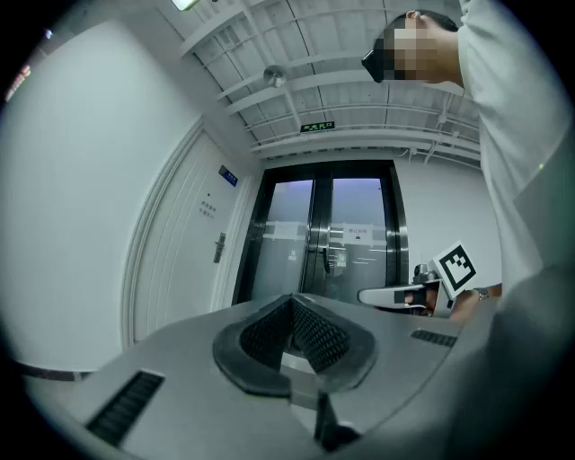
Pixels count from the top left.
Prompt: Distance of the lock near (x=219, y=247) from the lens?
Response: Close to 1.414 metres.

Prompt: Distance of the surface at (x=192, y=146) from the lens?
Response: Close to 1.012 metres.

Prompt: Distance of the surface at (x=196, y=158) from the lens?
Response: Close to 1.071 metres.

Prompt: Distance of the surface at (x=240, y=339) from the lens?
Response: Close to 0.050 metres.

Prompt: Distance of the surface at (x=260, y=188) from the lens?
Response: Close to 2.004 metres.

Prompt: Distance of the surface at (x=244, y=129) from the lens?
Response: Close to 1.573 metres.

